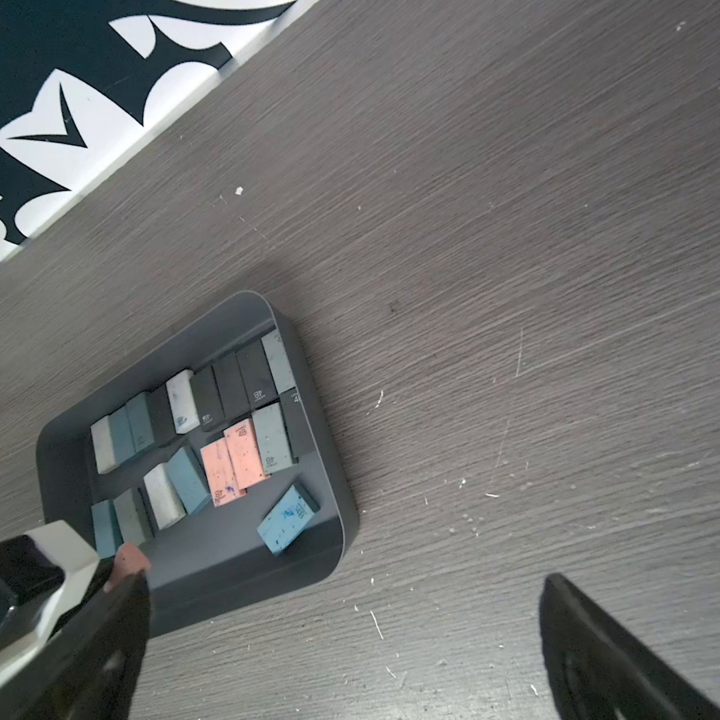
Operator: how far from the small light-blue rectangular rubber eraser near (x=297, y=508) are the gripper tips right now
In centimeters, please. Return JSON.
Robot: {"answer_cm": 20.1}
